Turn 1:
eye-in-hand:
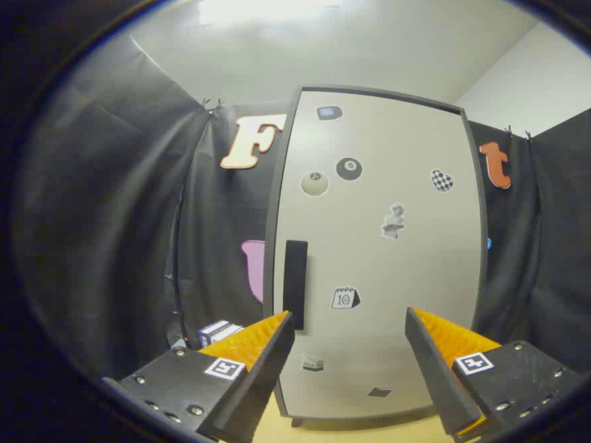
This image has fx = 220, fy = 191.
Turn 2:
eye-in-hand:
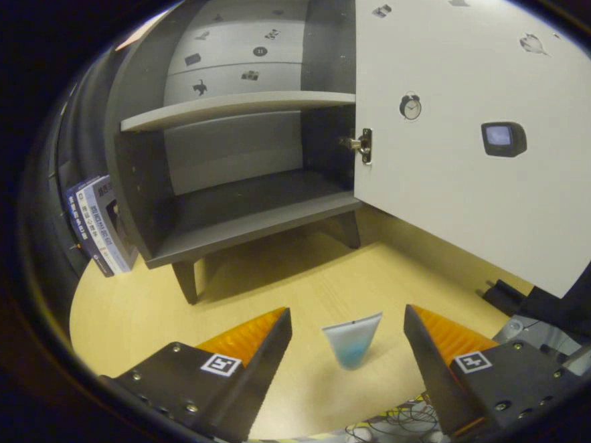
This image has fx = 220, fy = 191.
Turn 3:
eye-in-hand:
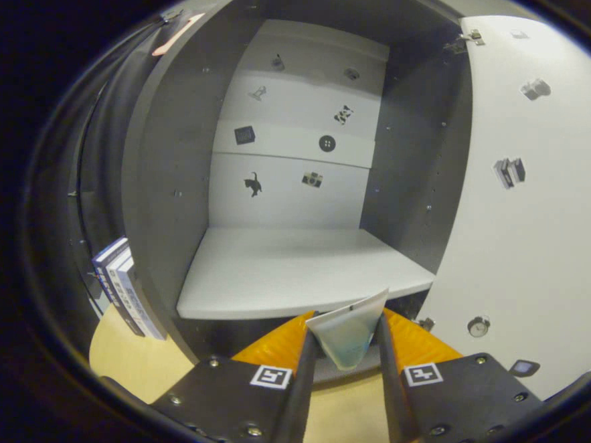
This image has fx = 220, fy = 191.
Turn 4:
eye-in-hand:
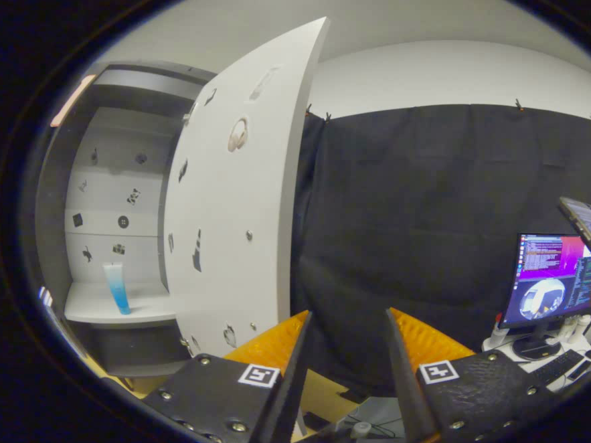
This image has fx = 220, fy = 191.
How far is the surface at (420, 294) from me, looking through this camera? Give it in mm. Approximately 719 millimetres.
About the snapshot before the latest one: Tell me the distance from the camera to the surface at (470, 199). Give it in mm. Approximately 213 millimetres.
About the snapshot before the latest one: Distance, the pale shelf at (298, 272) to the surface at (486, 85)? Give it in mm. Approximately 399 millimetres.
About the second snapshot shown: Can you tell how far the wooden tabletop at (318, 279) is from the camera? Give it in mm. Approximately 329 millimetres.
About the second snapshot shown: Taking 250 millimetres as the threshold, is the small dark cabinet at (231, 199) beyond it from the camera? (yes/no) Yes.
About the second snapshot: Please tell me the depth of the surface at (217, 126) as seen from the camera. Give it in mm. Approximately 460 millimetres.
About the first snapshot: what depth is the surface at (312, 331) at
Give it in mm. Approximately 304 millimetres.
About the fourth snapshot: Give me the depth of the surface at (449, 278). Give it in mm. Approximately 647 millimetres.
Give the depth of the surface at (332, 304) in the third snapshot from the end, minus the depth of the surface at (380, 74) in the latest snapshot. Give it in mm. -931 millimetres.
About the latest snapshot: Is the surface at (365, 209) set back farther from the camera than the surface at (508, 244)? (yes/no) Yes.
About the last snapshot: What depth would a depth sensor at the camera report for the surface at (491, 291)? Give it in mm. Approximately 522 millimetres.
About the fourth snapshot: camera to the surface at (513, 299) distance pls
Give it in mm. Approximately 344 millimetres.
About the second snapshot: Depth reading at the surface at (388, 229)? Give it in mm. Approximately 420 millimetres.
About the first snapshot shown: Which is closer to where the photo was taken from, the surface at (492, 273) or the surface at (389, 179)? The surface at (389, 179).
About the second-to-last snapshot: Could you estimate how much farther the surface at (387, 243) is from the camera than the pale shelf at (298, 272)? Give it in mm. Approximately 144 millimetres.
